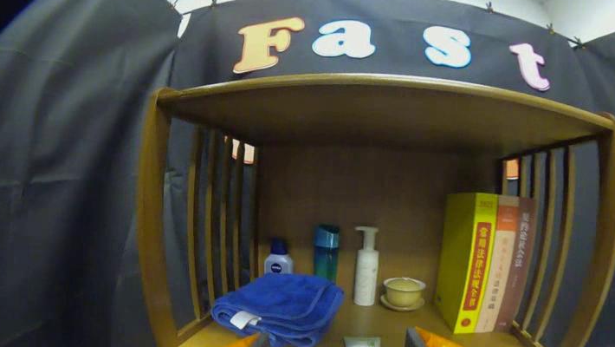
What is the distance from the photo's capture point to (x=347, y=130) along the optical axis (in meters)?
0.536

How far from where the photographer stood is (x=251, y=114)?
459 mm

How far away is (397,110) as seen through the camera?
1.283ft

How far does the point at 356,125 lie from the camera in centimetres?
49.4

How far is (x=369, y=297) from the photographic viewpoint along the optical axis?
1.911ft

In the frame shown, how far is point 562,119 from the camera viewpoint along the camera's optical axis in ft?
0.873

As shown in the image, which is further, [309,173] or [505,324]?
[309,173]

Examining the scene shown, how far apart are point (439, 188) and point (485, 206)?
0.210m

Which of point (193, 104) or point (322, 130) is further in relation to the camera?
point (322, 130)

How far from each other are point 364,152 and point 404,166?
104 millimetres

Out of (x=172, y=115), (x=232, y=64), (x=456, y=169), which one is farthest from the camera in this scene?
(x=232, y=64)

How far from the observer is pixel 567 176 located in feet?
1.087

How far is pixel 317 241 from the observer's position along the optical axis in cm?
65.7

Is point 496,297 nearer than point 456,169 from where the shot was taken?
Yes

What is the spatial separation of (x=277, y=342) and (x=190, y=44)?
46.33 inches

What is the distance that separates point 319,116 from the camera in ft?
1.513

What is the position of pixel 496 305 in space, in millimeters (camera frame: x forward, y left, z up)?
(384, -350, -267)

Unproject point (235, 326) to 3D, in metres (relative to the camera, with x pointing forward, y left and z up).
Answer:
(0.393, 0.129, -0.279)

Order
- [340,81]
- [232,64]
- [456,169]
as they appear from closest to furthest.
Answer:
[340,81] < [456,169] < [232,64]

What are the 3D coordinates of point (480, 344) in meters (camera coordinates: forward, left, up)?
(0.336, -0.298, -0.328)

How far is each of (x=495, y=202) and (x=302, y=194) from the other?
44.7 cm

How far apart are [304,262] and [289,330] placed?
303 millimetres

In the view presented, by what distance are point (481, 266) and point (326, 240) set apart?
35.6 cm
